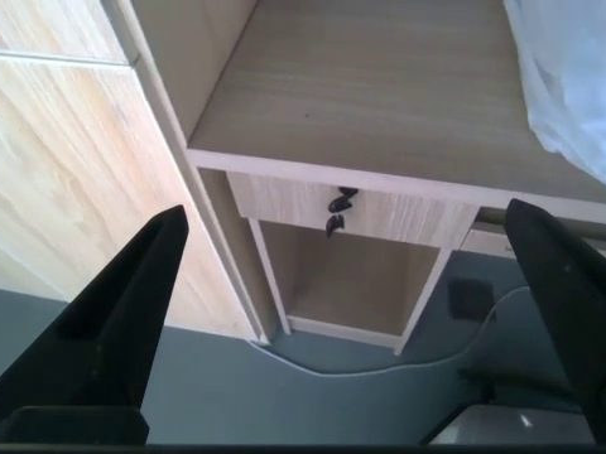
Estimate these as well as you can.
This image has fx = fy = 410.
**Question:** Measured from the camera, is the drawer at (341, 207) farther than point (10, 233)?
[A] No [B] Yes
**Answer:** [A] No

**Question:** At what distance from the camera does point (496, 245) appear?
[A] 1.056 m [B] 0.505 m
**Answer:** [B] 0.505 m

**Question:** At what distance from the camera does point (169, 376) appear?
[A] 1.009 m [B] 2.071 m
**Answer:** [A] 1.009 m

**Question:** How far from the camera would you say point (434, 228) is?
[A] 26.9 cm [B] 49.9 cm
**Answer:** [B] 49.9 cm

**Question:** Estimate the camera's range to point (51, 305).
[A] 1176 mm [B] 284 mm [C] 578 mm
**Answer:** [A] 1176 mm

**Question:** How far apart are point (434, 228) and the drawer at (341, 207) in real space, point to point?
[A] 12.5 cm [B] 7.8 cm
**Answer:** [A] 12.5 cm

